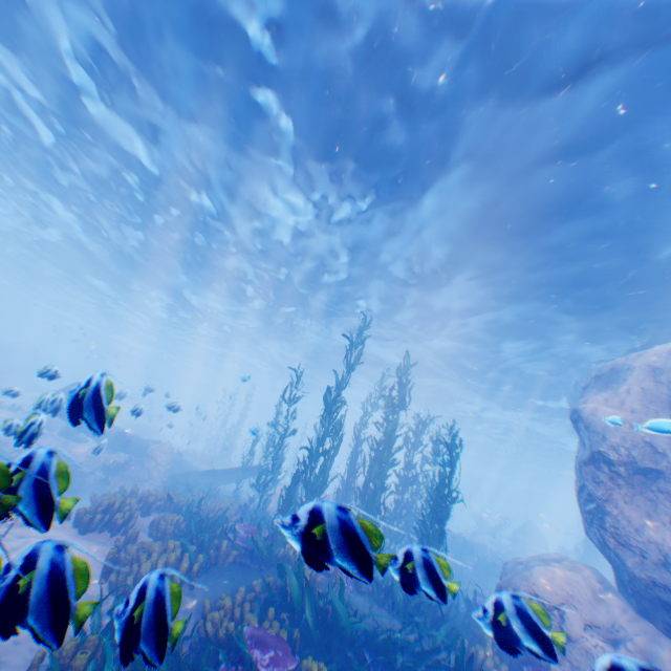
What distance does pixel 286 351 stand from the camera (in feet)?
111

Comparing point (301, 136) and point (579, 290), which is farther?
point (579, 290)

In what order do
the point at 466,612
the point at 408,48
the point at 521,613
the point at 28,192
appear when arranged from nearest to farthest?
the point at 521,613 < the point at 408,48 < the point at 466,612 < the point at 28,192

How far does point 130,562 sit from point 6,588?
668 cm

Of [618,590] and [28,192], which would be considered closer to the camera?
[618,590]

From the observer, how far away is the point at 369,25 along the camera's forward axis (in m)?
7.68

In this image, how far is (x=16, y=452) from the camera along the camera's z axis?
15562 mm

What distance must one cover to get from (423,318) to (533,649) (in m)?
17.1

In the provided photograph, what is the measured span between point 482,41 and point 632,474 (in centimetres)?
1063

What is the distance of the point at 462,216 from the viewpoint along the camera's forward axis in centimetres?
1172

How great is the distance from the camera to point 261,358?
39.5m

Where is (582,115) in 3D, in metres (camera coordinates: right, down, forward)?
(5.86, -5.21, 7.96)

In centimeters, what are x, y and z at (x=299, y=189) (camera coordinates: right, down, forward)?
(-140, -567, 1301)

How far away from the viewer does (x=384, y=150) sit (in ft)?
34.1

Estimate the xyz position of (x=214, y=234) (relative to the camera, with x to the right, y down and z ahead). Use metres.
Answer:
(-6.47, -5.41, 17.94)

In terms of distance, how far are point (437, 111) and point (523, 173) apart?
3093mm

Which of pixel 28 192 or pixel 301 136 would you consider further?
pixel 28 192

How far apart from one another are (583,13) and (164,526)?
49.3ft

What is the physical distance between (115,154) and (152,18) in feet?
23.8

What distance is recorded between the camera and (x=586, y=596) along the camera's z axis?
7.19 m

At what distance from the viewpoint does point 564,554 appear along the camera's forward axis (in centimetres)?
2478

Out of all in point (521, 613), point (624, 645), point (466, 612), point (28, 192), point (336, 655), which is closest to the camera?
point (521, 613)

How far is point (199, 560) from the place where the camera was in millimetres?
7520
